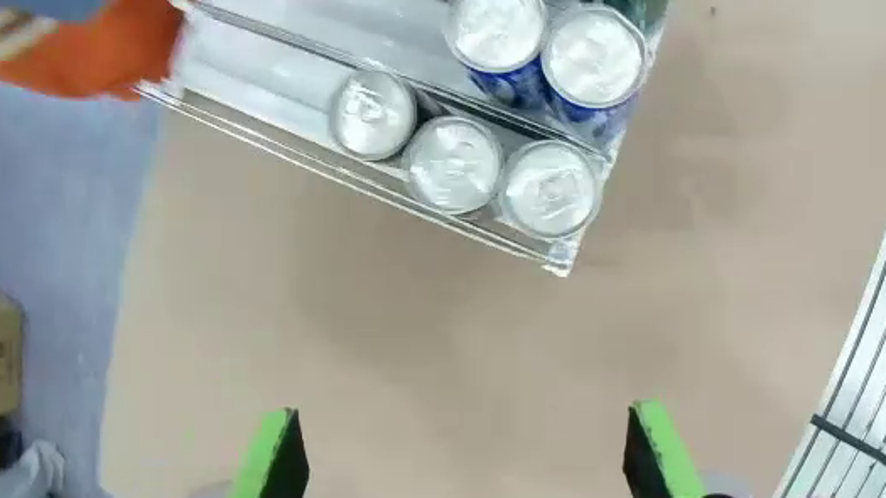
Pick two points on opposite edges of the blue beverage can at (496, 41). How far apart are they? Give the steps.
Actual size ≈ 4.8 cm
Edge pixels: (448, 41), (542, 41)
Size in the image = 542 − 448 = 94 px
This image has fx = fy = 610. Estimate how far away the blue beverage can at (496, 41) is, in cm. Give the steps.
Distance = focal length × actual size / size in the image = 610 × 4.8 / 94 = 31.1 cm
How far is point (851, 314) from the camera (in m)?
0.396
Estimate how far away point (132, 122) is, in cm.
153.4
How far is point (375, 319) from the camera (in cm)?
46.7
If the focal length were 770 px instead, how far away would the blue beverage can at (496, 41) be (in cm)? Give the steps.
Distance = focal length × actual size / size in the image = 770 × 4.8 / 94 = 39.3 cm
